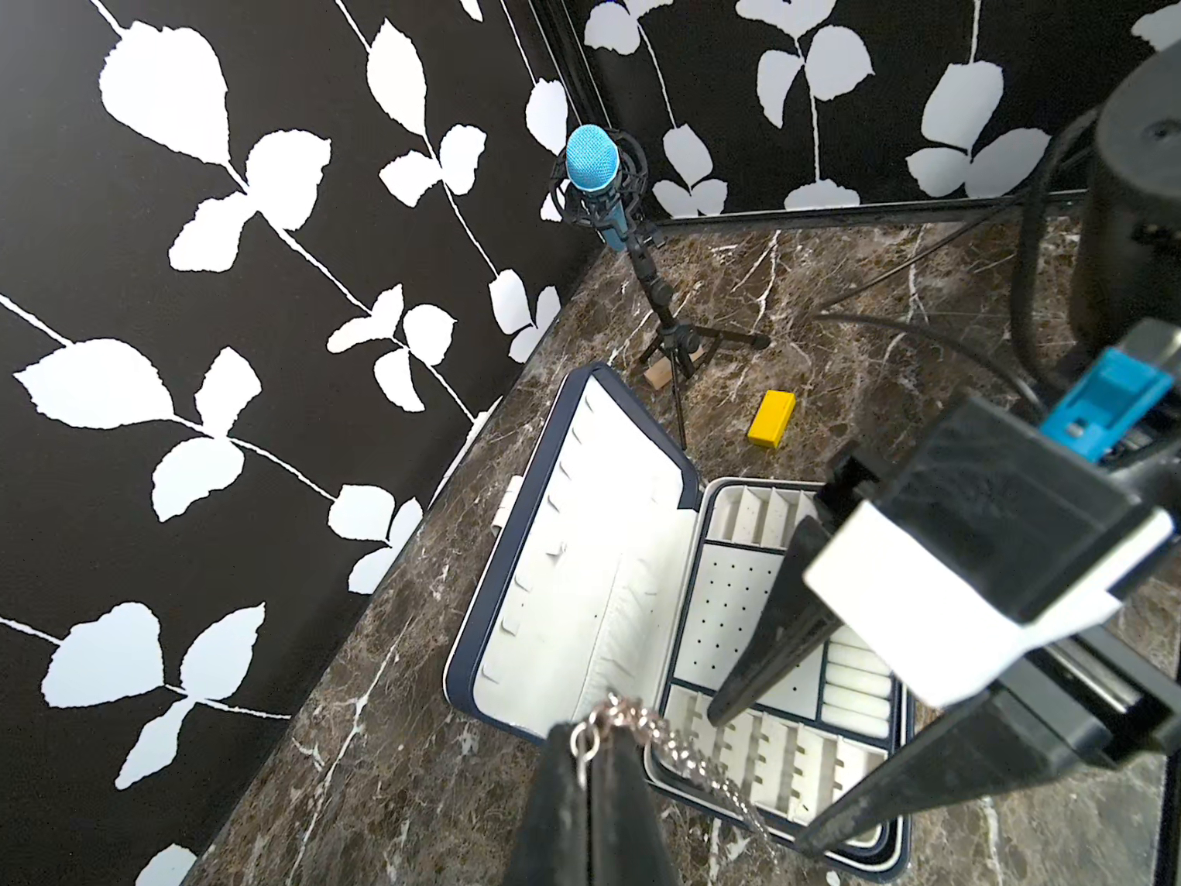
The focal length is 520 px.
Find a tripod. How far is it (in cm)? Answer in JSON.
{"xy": [677, 340], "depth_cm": 56.6}
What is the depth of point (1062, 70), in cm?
53.4
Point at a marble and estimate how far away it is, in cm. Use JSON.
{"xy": [367, 834], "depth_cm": 50.6}
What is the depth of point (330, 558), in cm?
66.2
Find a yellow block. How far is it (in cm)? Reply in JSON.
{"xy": [770, 420], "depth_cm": 54.8}
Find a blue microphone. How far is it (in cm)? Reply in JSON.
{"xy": [595, 172], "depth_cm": 47.2}
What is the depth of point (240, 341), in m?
0.543
